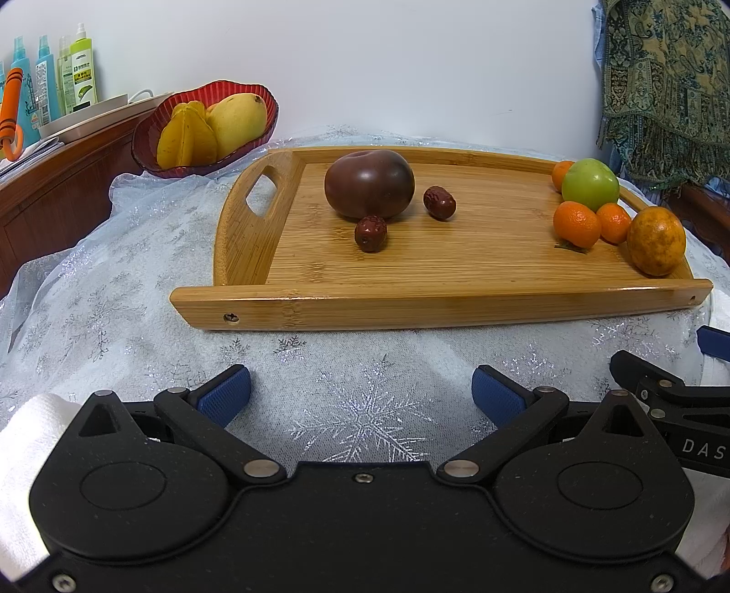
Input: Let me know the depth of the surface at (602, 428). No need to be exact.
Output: 6cm
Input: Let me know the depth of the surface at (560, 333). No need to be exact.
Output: 17cm
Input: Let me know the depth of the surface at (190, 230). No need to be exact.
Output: 26cm
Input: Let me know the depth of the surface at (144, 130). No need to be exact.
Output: 39cm
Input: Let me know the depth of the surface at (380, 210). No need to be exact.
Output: 23cm
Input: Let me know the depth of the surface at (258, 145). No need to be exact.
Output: 40cm
